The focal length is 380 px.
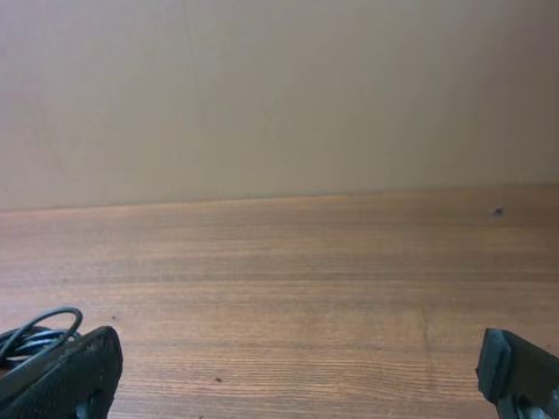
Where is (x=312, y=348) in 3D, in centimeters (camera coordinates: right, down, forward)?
(3.0, 12.4, 33.6)

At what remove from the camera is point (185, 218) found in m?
0.62

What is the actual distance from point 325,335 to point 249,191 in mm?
355

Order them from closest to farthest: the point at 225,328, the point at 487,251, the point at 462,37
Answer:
1. the point at 225,328
2. the point at 487,251
3. the point at 462,37

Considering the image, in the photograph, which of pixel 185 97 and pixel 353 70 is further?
pixel 185 97

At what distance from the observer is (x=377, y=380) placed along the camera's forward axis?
296mm

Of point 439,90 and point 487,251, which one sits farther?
point 439,90

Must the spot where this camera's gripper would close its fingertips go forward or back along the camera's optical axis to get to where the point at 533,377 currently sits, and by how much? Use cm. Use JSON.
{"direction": "back", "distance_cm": 2.3}

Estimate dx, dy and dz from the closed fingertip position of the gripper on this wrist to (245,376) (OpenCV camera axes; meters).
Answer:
(-0.035, 0.105, 0.224)

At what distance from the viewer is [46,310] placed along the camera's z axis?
1.445 ft

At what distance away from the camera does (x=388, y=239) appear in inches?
19.05

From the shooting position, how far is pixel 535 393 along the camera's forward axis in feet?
0.23

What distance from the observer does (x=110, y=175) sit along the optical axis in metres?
0.68

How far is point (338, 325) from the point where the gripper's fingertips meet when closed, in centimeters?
27.7

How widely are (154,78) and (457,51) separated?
44.9cm

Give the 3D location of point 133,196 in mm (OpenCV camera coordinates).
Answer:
(-259, -24, 693)

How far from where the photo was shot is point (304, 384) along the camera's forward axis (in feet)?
0.99

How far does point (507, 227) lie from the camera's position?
18.49 inches

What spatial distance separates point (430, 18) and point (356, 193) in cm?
27.6

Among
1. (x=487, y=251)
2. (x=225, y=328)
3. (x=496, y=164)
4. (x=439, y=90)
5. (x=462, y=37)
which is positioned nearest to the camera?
(x=225, y=328)

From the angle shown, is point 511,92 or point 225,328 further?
point 511,92

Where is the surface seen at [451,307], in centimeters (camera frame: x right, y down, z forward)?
(16.8, 9.6, 35.6)

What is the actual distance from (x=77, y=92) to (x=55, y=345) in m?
0.43

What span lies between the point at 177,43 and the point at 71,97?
203mm

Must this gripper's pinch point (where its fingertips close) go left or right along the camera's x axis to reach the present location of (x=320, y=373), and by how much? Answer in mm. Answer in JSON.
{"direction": "right", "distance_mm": 28}

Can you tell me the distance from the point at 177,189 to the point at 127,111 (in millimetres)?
148

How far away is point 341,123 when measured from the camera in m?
0.58
